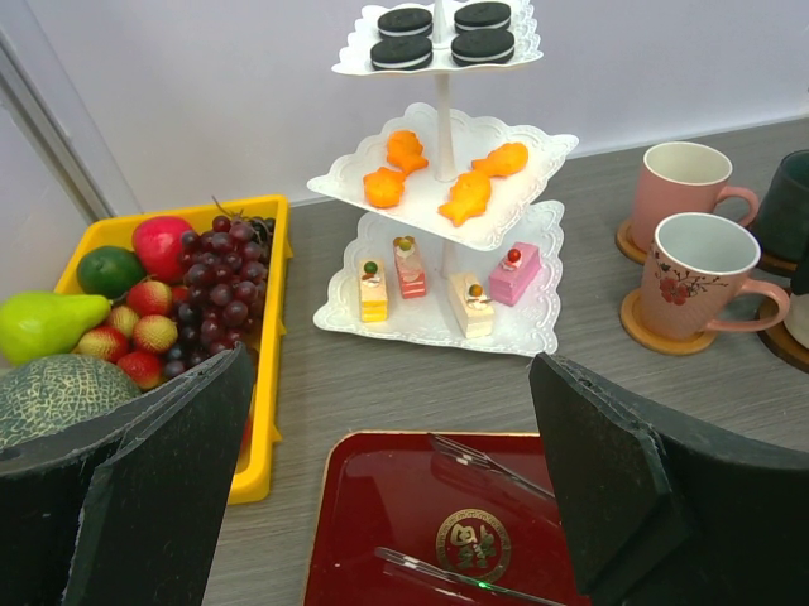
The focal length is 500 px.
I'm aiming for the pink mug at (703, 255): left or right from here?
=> Right.
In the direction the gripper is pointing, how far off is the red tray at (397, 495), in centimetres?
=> Estimated 5.7 cm.
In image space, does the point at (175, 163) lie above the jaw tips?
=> Yes.
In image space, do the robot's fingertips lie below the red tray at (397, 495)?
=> No.
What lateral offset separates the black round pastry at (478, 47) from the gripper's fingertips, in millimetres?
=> Estimate: 57 mm to the right.
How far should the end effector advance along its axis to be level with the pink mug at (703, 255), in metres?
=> Looks like 0.240 m.
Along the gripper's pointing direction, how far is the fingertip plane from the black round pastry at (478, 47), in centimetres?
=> The black round pastry at (478, 47) is 28.1 cm ahead.
